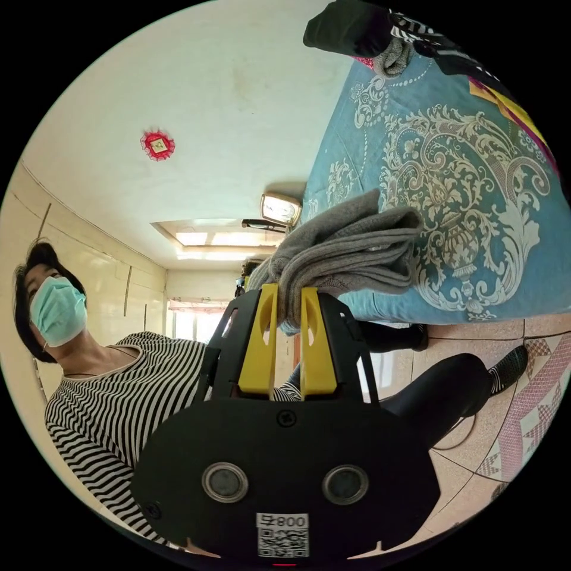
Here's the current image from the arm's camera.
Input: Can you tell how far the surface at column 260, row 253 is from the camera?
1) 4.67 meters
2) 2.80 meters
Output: 2) 2.80 meters
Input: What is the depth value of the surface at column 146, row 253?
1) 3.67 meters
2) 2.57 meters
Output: 2) 2.57 meters
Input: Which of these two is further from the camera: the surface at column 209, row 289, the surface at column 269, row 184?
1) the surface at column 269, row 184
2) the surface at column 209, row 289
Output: 2) the surface at column 209, row 289
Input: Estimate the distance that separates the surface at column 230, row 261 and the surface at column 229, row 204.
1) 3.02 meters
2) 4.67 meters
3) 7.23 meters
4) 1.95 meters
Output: 4) 1.95 meters
